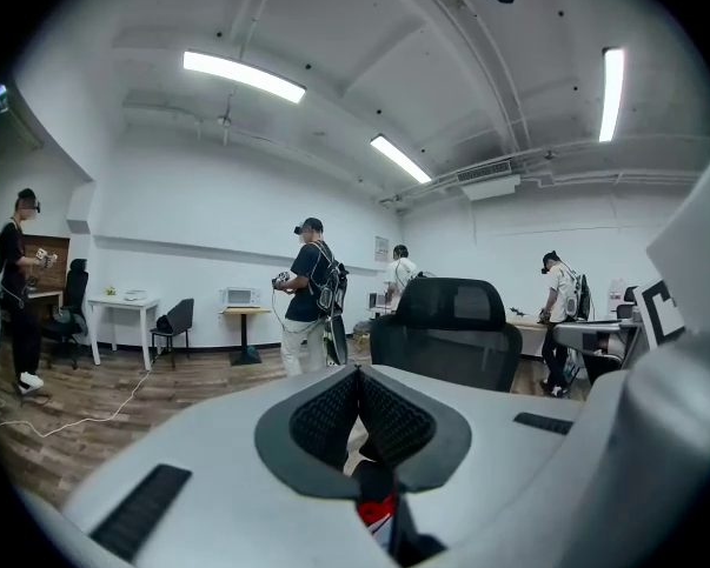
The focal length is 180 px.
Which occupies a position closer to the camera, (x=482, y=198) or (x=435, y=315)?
(x=435, y=315)

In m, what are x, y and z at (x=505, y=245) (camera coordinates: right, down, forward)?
(2.729, -0.689, 2.588)

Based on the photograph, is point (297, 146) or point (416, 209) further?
point (416, 209)

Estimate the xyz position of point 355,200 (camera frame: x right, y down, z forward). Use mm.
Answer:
(-7, -1726, 3449)

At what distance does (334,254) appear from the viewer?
3.265 m

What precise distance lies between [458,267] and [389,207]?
217.4cm

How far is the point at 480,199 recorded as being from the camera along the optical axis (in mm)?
2888

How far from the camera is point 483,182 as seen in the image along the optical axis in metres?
2.272

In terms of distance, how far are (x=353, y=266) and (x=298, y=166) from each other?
2.123 metres

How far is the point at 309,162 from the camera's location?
2.613 metres

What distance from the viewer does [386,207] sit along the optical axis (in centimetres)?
404.7

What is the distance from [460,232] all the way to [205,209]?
174.43 inches

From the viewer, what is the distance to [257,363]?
81.21 inches

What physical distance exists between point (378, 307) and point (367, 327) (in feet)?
3.577

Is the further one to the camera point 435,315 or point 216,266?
point 216,266

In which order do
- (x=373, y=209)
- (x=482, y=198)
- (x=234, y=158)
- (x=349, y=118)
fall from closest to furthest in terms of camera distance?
(x=349, y=118), (x=234, y=158), (x=482, y=198), (x=373, y=209)

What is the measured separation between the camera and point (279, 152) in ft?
7.552

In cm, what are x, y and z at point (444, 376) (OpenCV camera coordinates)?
(28.8, 30.5, 50.5)

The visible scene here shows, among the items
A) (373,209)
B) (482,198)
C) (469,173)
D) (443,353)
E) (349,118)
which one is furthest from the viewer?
(373,209)

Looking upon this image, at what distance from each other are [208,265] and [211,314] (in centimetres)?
67.8

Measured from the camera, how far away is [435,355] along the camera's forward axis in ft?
1.759

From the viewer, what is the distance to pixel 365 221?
3661 mm

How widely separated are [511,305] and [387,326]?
10.686ft
